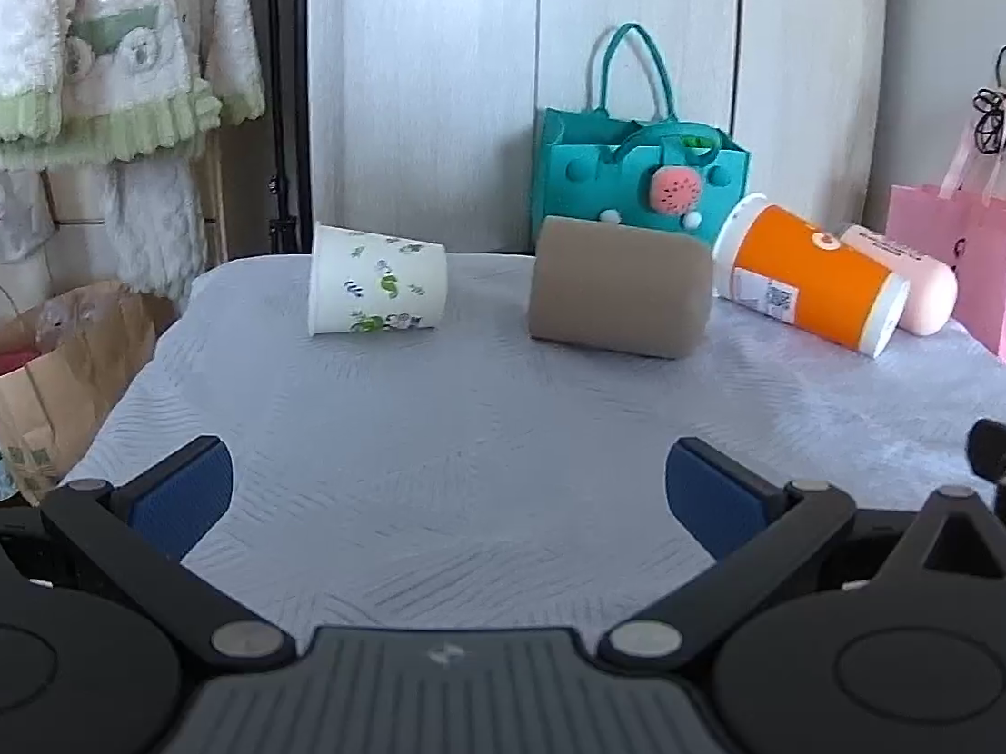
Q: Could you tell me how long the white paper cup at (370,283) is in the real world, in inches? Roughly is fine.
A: I'd say 3 in.
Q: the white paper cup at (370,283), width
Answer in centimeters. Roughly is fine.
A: About 6 cm.
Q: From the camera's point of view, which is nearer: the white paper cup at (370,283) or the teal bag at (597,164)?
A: The white paper cup.
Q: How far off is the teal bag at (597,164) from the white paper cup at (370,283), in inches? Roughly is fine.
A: Looks like 21 in.
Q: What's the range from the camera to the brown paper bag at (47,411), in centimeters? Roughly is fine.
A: I'd estimate 82 cm.
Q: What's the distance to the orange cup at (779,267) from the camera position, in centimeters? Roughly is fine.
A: The camera is 42 cm from the orange cup at (779,267).
